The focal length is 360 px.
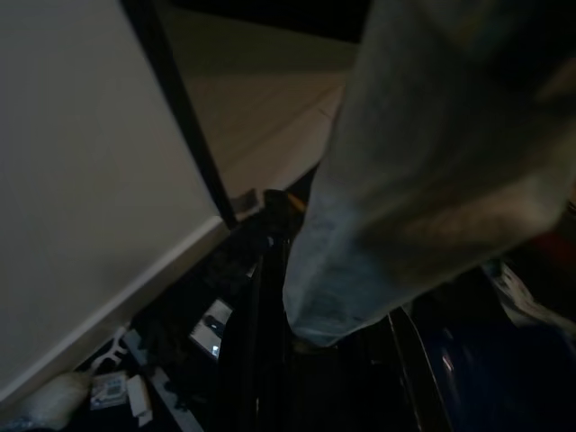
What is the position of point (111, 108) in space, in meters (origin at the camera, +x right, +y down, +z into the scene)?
(-0.180, -0.113, 0.368)

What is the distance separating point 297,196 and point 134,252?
0.963 ft

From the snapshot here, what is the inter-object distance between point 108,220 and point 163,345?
0.230m

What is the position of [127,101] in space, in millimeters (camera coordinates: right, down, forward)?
(-167, -123, 376)

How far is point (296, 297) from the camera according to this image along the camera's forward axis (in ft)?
0.210

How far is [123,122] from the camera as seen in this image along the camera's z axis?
388 mm

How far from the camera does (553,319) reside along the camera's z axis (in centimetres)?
52.4

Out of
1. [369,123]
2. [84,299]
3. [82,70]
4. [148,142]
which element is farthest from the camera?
[84,299]

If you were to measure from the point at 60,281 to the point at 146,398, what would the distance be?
0.709 feet

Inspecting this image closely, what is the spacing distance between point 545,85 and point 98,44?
377 millimetres

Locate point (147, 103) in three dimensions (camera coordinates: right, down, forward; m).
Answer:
(-0.153, -0.126, 0.394)

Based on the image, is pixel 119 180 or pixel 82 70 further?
pixel 119 180

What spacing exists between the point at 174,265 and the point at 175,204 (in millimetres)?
123

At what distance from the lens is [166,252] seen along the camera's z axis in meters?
0.578

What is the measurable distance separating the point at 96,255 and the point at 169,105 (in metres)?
0.223

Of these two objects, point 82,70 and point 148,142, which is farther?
point 148,142

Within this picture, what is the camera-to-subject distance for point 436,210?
5.0cm

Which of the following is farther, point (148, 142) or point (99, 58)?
point (148, 142)

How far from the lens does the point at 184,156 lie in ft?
1.562

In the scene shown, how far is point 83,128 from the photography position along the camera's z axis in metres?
0.360

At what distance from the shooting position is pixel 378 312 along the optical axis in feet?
0.203

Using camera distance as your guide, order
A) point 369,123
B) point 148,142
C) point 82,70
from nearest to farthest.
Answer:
point 369,123, point 82,70, point 148,142

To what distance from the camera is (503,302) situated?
54.8 centimetres
